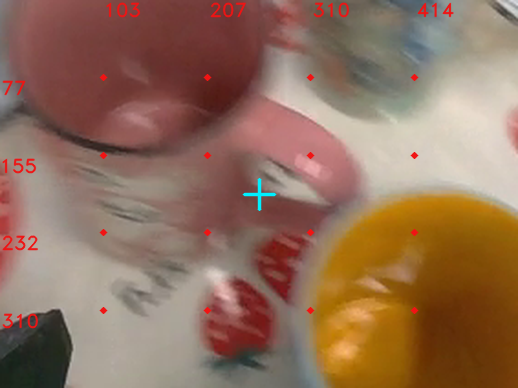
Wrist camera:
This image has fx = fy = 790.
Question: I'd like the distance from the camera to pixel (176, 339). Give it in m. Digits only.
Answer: 0.332

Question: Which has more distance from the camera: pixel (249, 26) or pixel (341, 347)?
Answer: pixel (341, 347)

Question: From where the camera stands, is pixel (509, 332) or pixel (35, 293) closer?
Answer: pixel (509, 332)

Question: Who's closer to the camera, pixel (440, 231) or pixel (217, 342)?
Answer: pixel (440, 231)

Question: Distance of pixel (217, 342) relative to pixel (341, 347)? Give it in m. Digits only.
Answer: 0.052

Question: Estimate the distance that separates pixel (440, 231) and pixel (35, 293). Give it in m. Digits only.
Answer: 0.177

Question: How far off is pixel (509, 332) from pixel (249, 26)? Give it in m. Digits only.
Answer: 0.140

